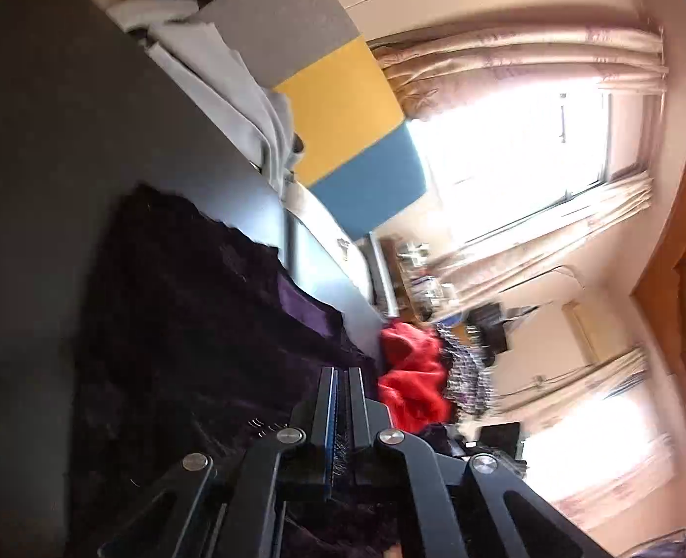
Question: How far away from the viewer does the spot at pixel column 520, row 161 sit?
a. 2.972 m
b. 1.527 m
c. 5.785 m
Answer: b

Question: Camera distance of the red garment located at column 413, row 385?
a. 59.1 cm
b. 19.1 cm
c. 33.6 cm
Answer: a

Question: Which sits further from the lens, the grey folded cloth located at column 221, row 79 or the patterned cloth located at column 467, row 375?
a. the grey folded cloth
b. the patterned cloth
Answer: b

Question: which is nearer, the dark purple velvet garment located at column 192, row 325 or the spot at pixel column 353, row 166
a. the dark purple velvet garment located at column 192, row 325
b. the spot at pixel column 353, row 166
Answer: a

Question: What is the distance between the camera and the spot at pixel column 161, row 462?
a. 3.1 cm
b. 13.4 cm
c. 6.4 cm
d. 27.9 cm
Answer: b

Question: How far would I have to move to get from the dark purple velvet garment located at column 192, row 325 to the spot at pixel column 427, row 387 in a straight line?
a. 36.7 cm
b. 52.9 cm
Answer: b

